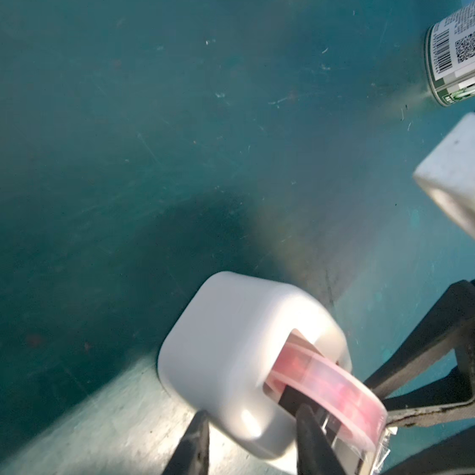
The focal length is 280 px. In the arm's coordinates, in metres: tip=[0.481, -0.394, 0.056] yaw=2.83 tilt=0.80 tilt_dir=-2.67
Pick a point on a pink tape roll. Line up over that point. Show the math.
Pink tape roll: pixel (330, 389)
Going straight down, the gripper lands at: (255, 396)
Error right in the picture ≈ 0.021 m
Error up in the picture ≈ 0.001 m
Picture right, in the arm's axes = (cos(yaw), sin(yaw)) = (cos(2.83), sin(2.83)) = (-0.952, 0.307)
Picture up, in the arm's axes = (-sin(yaw), cos(yaw)) = (-0.307, -0.952)
Move = error right × picture right + error up × picture up = 0.021 × (-0.952, 0.307) + 0.001 × (-0.307, -0.952) = (-0.020, 0.005) m
Goal = tip + move = (0.481, -0.394) + (-0.020, 0.005) = (0.461, -0.389) m
Distance to move = √((-0.020)² + 0.005²) = 0.021 m
Lined up before moving (within 0.02 m)? 0.021 ≥ 0.02, so no
